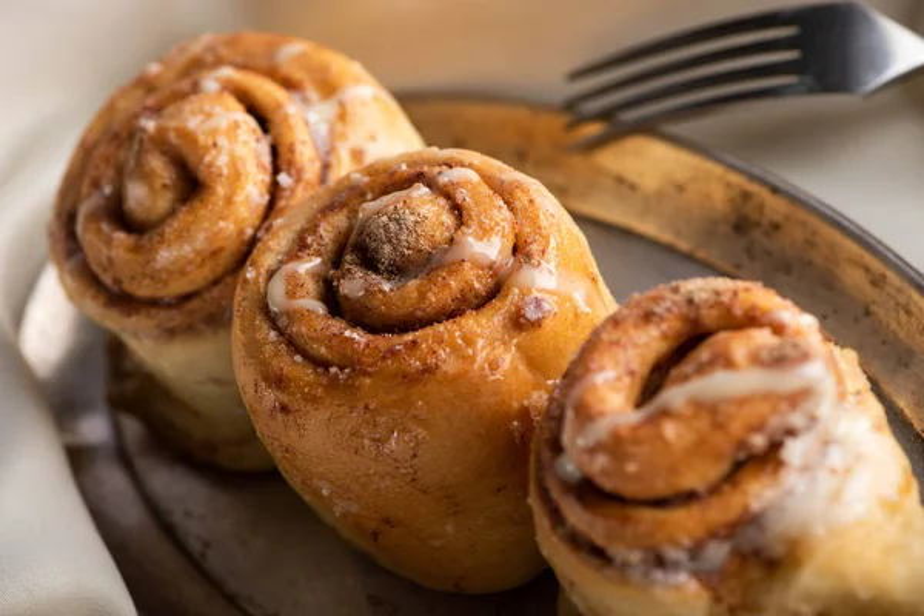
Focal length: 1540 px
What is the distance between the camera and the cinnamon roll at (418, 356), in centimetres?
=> 22.3 centimetres
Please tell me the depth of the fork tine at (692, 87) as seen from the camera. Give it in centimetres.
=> 31.8 centimetres
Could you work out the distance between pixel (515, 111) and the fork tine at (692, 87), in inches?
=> 1.5 inches
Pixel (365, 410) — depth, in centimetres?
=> 22.5 centimetres
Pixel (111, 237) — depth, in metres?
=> 0.261 metres
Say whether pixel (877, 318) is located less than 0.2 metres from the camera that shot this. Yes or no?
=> no
